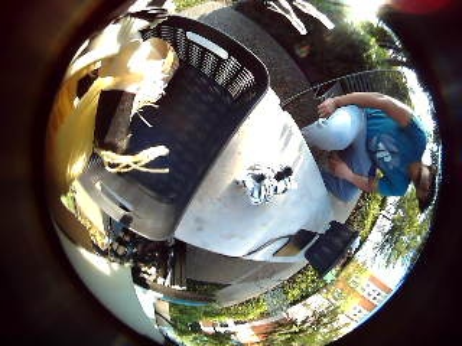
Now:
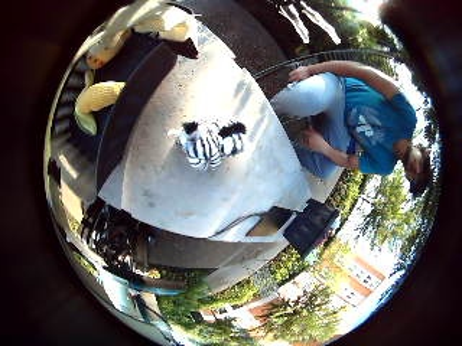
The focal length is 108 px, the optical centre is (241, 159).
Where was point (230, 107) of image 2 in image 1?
[276, 148]
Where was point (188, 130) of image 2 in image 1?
[258, 180]
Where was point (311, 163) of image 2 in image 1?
[335, 187]
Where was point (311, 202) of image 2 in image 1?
[333, 224]
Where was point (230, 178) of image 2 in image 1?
[270, 207]
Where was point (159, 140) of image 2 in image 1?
[219, 178]
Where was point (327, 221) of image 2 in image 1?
[347, 241]
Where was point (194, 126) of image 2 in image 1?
[262, 177]
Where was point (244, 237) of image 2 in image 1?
[271, 256]
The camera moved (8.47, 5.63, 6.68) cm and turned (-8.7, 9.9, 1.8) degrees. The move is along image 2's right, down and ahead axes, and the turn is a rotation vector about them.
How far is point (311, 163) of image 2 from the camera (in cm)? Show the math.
Match in image 1: (335, 187)
Lens distortion: too large to triangulate
Estimated depth ≈ 70.4 cm
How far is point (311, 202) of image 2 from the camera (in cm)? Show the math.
Match in image 1: (333, 224)
Lens distortion: too large to triangulate
Estimated depth ≈ 81.5 cm
